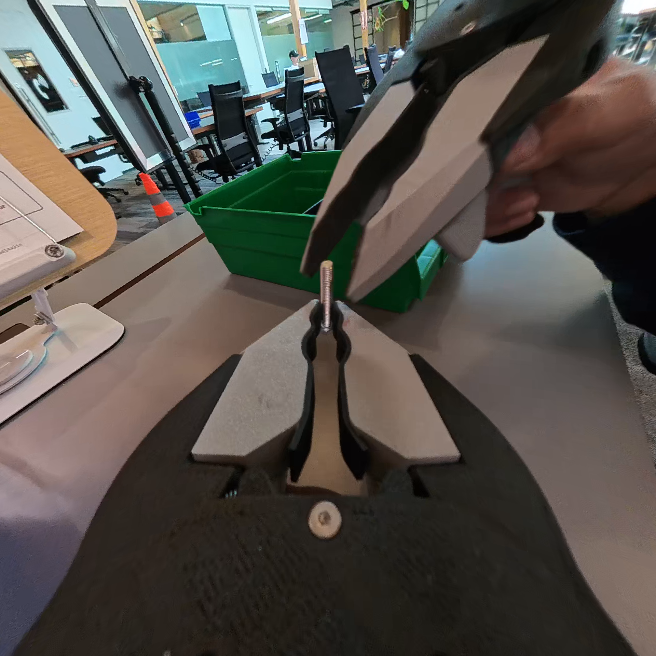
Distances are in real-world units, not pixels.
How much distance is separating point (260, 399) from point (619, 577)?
189 millimetres

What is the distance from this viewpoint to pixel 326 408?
219 millimetres

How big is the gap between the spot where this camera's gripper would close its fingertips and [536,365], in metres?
0.18

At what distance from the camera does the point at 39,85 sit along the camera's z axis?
4420 millimetres

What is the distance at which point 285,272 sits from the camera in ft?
1.09

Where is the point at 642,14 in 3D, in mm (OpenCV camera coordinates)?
(3952, -3943, 3462)

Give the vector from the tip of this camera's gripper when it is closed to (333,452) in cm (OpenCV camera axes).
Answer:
(0.5, 10.2, 4.0)

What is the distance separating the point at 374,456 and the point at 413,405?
0.72 inches

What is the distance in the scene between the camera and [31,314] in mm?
422

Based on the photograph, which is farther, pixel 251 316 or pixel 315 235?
pixel 251 316

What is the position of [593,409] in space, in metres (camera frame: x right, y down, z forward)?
(0.178, 0.054, 0.184)

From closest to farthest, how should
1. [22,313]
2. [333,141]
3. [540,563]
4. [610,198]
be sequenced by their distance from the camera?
[540,563] → [610,198] → [22,313] → [333,141]

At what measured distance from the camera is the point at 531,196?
0.15 meters

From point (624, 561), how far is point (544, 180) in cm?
19.4

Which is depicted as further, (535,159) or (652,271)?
(652,271)

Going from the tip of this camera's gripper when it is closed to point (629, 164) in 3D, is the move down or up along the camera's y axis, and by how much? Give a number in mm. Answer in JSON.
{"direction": "up", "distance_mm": 64}

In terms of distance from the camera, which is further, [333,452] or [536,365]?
[536,365]

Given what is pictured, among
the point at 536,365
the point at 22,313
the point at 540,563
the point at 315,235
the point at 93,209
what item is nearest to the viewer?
the point at 540,563

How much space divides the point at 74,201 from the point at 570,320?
479mm

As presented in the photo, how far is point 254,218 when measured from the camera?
28.4 cm

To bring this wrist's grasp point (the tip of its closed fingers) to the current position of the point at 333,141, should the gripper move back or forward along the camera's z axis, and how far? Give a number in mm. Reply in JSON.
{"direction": "forward", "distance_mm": 4292}

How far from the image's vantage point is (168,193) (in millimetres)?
4069

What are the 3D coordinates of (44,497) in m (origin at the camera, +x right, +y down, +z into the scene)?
(-0.211, 0.127, 0.205)

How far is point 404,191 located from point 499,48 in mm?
67

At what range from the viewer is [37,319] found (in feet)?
1.14

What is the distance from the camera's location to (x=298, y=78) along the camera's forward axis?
3.10 meters

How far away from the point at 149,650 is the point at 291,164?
0.52 m
